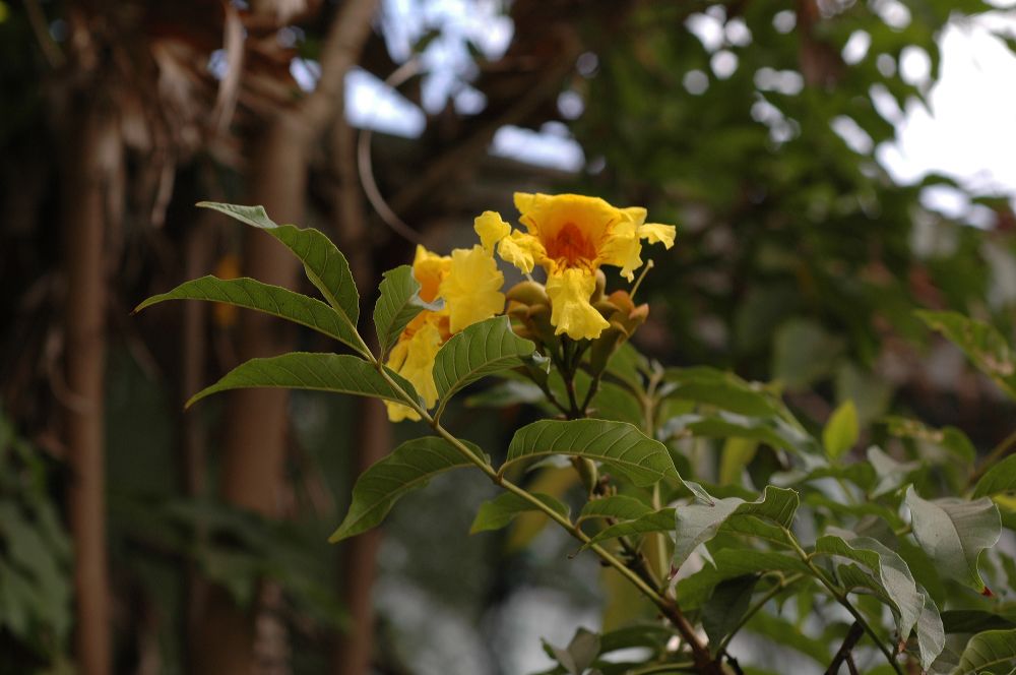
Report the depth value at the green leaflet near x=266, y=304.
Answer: 52.7 cm.
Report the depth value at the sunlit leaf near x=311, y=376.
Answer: 53.1 cm.
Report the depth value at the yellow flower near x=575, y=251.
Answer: 59.8 cm.
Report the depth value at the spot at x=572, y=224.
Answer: 59.7 cm.
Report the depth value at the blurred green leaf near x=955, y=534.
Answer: 54.2 cm.
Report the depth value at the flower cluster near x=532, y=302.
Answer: 58.5 cm.
